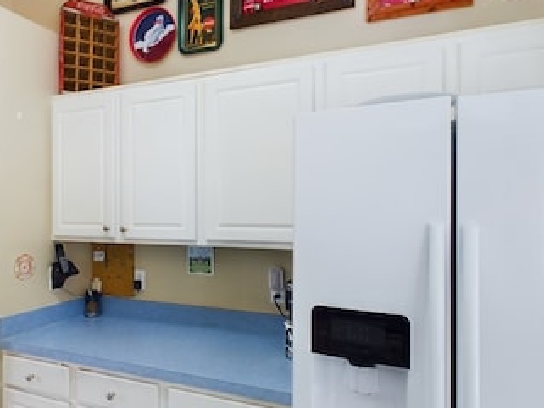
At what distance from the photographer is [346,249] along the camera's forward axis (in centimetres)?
118

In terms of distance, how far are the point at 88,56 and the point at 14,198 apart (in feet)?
2.82

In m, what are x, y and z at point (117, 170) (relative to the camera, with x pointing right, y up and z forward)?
(-0.75, 0.16, 2.15)

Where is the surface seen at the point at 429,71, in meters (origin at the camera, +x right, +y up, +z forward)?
(0.54, 0.46, 1.69)

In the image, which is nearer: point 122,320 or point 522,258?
point 522,258

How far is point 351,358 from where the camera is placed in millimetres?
1156

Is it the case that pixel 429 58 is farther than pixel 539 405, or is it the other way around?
pixel 429 58

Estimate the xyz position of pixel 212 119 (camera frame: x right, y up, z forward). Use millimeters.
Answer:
(-267, 366, 1976)

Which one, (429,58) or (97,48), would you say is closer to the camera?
(429,58)

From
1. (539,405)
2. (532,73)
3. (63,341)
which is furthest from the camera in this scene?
(63,341)

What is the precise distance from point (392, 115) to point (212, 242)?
3.56ft

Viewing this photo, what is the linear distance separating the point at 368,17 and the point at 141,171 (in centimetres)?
122

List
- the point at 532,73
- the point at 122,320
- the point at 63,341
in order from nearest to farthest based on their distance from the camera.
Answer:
the point at 532,73 < the point at 63,341 < the point at 122,320

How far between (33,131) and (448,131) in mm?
1949

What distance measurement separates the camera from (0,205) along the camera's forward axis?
203cm

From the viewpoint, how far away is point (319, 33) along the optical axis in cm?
217

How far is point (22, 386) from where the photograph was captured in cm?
198

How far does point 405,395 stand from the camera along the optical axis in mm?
1130

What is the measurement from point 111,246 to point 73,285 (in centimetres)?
30

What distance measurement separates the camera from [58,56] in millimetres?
2330

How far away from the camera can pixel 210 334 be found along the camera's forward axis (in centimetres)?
219

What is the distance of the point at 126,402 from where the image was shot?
1.78m

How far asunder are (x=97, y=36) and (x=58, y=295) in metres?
1.42
